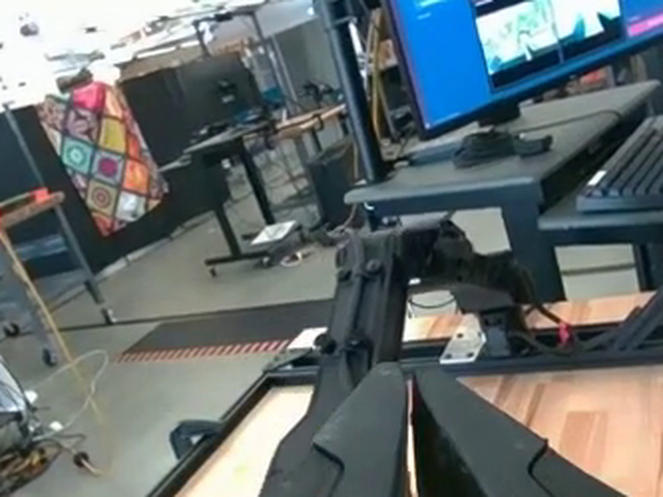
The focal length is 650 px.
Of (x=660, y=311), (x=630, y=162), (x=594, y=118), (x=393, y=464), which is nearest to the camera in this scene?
(x=393, y=464)

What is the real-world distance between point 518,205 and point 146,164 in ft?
18.097

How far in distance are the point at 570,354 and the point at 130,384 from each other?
3.091 m

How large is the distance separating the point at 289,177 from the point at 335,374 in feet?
17.718

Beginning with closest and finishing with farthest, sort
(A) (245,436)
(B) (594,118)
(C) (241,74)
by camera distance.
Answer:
1. (A) (245,436)
2. (B) (594,118)
3. (C) (241,74)

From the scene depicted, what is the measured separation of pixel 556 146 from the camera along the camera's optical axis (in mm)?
1162

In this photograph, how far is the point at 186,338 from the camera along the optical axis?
3810mm

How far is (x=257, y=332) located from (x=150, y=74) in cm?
287.6

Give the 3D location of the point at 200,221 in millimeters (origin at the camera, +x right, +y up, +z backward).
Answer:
(-1305, 260, -6503)

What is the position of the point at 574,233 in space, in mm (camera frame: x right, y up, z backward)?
(384, 23, -1010)

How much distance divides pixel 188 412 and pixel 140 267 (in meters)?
3.147

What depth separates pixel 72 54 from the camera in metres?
5.380

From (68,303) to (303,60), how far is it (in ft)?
8.993

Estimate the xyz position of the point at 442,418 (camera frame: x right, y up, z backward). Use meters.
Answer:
(0.015, -0.022, -0.083)

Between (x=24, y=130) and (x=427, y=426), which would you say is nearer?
(x=427, y=426)

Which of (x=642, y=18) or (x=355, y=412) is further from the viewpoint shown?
(x=642, y=18)

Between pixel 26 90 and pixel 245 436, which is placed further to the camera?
pixel 26 90

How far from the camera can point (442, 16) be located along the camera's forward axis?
108.0cm

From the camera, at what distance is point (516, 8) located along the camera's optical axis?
114.7 cm

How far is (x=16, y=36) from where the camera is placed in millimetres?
5217

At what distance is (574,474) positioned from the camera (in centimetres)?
6.5

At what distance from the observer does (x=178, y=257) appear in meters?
5.773

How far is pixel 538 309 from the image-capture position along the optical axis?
78.4 centimetres
